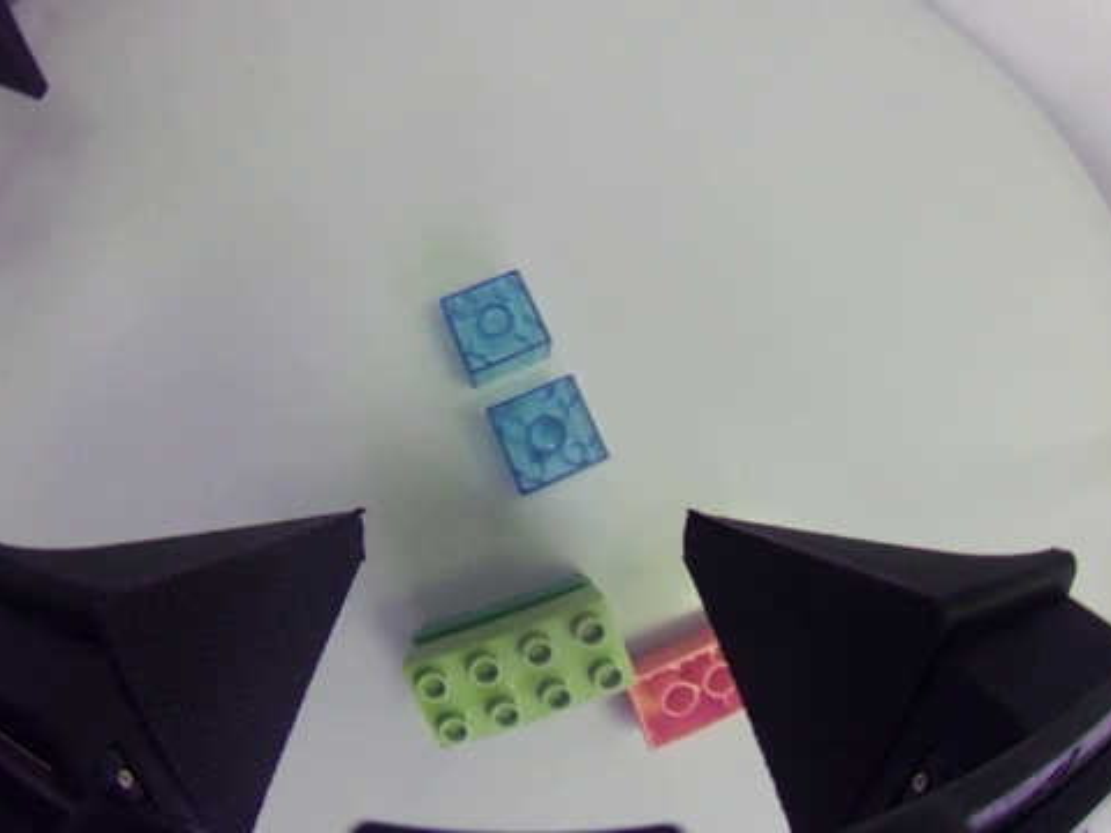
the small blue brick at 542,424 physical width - 3.1 cm.
